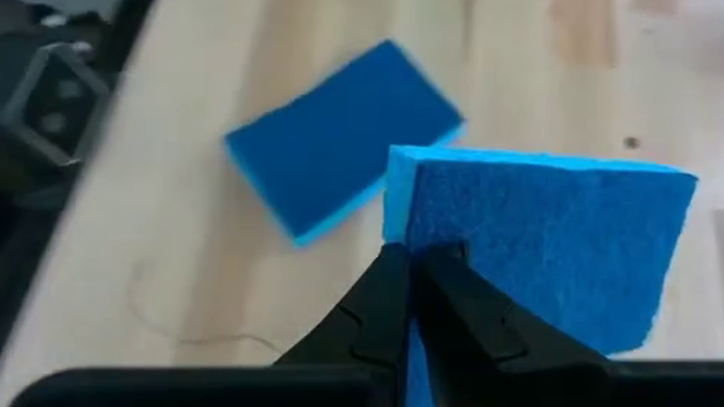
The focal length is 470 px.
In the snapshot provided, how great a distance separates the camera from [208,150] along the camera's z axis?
0.244 m

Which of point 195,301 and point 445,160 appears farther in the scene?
point 195,301

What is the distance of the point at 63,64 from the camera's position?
21.4cm

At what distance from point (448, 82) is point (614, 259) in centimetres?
16.3

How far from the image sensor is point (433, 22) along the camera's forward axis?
0.902 ft

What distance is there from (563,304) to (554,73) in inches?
7.17

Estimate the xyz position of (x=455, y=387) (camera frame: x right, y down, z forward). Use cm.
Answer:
(1.5, 2.9, 7.6)

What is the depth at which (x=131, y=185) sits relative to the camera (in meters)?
0.236

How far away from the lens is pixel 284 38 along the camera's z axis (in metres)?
0.269

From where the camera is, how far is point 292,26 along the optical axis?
0.892ft

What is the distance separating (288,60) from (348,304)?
0.705 ft

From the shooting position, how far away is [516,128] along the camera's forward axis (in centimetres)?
25.1

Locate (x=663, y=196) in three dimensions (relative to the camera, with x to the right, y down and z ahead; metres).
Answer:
(0.077, -0.002, 0.117)

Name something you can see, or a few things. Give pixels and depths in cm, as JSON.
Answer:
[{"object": "sponge", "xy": [551, 246], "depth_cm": 11.6}]

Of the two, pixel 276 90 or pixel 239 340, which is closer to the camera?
pixel 239 340

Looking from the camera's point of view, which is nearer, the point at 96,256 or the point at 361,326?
the point at 361,326

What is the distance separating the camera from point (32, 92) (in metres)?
0.200

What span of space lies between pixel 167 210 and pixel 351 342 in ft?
0.631
